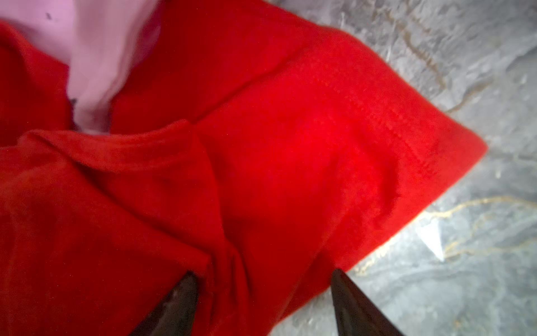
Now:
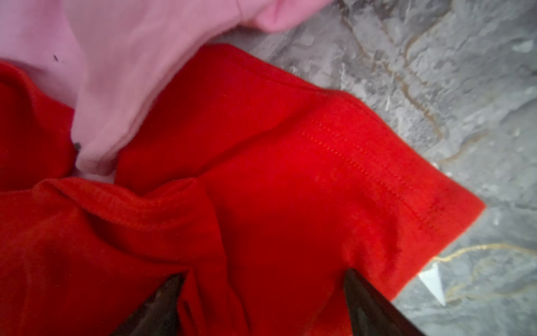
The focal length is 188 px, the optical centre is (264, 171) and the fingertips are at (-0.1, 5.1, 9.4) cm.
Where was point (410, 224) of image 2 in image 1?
[409, 168]
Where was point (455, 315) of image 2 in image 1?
[453, 270]
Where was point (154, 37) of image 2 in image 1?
out of view
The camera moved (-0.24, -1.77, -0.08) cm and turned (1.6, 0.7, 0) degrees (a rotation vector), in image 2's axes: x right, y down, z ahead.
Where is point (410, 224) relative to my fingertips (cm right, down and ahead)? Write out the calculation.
Match in image 1: (409, 168)
Lens distortion: small, but non-square pixels can throw off triangulation
Estimated depth ≈ 8.6 cm
Right of the camera = (x - centre x) · depth / focal length = (410 - 264) · 8.6 / 188 = 6.7 cm
Down from the camera = (y - centre y) · depth / focal length = (224 - 171) · 8.6 / 188 = 2.4 cm
Offset = (right, down, depth) - fingertips = (6.7, 2.4, 8.6) - (-0.1, 5.1, 9.4) = (6.8, -2.7, -0.8) cm
Would the fingertips close on that exact spot? no
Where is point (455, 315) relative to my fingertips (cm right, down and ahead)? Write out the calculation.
Match in image 1: (453, 270)
Lens distortion: small
With the camera's turn undone = (453, 270) rotated by (-1.6, -0.7, 0) degrees = (451, 276)
Shift in y = 276 - 315 = -39 px
Pixels from centre = 276 - 171 = 105 px
Depth = (focal length · move down - pixels from centre · move ahead) / shift = (188 · (-1.77) - 105 · (-0.08)) / (-39) = (-332.76 - (-8.4)) / (-39) = -324.36 / (-39) = 8.3 cm
Right of the camera ≈ 8.5 cm
Down from the camera ≈ 5.9 cm
Offset = (right, down, depth) - fingertips = (8.5, 5.9, 8.3) - (-0.1, 5.1, 9.4) = (8.6, 0.8, -1.1) cm
Would the fingertips close on that exact spot? no
